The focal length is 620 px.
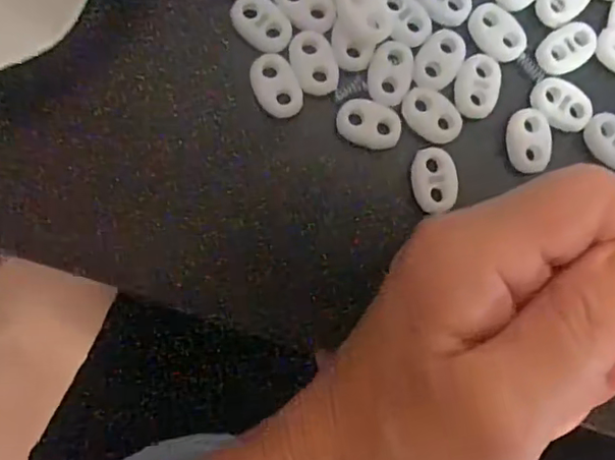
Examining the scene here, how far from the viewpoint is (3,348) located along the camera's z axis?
900mm

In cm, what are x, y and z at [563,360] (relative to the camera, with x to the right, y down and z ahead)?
(5.7, 2.9, 13.6)

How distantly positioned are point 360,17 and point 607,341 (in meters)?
0.129

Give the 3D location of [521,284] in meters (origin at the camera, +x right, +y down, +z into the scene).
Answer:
(0.051, 0.013, 0.146)

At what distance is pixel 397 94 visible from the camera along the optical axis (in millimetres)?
215

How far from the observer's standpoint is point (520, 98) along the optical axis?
223 mm

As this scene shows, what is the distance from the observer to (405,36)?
0.216 metres

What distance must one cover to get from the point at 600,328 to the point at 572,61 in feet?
0.394

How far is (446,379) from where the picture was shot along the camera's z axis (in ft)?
0.456

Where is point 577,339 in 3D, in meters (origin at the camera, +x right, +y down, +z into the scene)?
(0.060, 0.024, 0.137)

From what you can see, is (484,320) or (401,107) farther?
(401,107)

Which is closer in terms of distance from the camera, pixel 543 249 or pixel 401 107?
pixel 543 249

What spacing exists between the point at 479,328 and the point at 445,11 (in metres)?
0.125

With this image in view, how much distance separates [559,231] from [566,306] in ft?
0.062

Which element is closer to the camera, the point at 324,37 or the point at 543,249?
the point at 543,249

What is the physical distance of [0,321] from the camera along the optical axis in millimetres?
881

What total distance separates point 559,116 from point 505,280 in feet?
0.325

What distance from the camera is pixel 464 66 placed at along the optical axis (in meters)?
0.217

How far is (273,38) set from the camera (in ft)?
0.696

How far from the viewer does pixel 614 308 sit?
0.141 m
